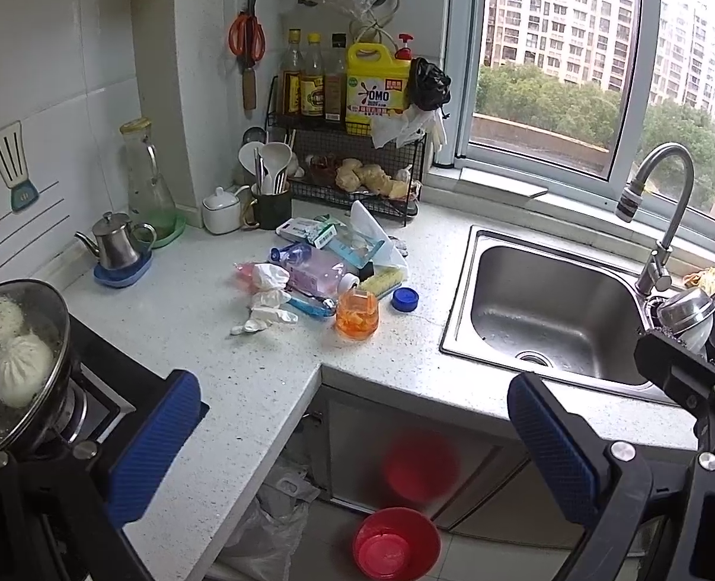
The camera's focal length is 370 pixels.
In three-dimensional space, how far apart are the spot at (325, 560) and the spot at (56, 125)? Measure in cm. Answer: 129.6 cm
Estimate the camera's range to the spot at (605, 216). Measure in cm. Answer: 78.0 cm
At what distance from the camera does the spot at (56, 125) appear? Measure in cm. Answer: 45.2 cm
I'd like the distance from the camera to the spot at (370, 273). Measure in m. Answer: 0.651 m
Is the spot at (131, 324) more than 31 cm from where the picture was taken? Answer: yes
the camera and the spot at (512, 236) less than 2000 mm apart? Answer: yes
